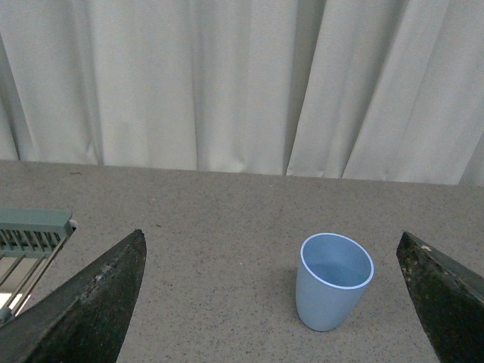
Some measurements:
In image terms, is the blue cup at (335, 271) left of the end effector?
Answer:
no
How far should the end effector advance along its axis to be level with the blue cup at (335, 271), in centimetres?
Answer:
19.8 centimetres
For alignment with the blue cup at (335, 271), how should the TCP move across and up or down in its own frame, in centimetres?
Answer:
right 11.0 centimetres; down 21.5 centimetres
